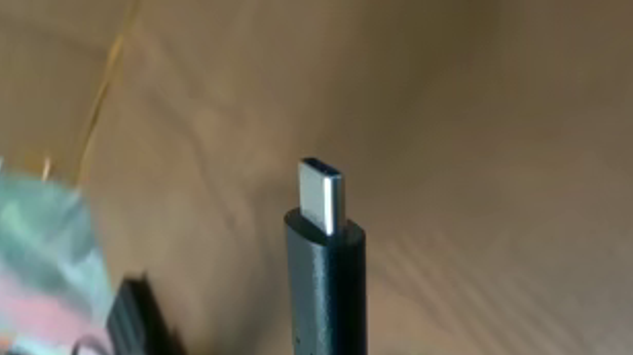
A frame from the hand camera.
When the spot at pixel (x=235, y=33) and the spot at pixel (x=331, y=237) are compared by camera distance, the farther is the spot at pixel (x=235, y=33).
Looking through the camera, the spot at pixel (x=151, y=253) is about 660 mm away.
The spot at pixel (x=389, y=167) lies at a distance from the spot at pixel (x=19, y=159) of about 730 mm.
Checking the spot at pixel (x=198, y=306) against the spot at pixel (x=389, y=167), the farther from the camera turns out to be the spot at pixel (x=198, y=306).
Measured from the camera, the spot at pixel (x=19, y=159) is 946 mm away.
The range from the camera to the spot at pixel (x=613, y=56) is 278 mm.
